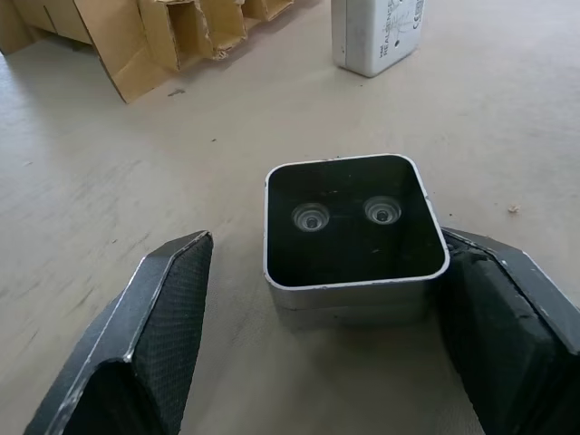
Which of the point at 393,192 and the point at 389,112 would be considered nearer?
the point at 393,192

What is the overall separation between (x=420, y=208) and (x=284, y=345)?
49 mm

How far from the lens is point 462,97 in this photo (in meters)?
0.158

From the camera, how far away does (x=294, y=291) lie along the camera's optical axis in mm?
80

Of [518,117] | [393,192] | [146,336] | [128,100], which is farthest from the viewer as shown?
[128,100]

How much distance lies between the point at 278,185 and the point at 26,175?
125 millimetres

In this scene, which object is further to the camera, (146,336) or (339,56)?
(339,56)

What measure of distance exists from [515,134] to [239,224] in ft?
0.366

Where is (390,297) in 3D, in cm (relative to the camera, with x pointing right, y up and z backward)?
(2.4, -1.9, -8.1)

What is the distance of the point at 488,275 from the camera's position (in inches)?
2.69

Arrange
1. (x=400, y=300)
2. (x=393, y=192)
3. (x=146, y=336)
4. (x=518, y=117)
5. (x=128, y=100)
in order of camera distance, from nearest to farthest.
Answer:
(x=146, y=336) → (x=400, y=300) → (x=393, y=192) → (x=518, y=117) → (x=128, y=100)

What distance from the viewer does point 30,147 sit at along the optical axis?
17.4 cm

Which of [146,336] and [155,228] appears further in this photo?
[155,228]

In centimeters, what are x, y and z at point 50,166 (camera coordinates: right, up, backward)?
(-10.5, 2.2, -16.1)

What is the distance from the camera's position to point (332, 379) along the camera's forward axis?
0.085 metres

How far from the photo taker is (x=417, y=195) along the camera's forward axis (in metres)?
0.095

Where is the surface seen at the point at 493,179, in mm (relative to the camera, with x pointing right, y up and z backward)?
(72, 12, -123)

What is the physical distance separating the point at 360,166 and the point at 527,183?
0.065m

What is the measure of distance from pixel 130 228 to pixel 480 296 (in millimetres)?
110

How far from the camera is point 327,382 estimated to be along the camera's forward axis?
0.279 ft

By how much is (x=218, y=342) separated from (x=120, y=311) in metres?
0.036

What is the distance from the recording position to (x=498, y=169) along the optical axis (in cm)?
12.6

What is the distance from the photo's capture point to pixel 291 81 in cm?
18.3
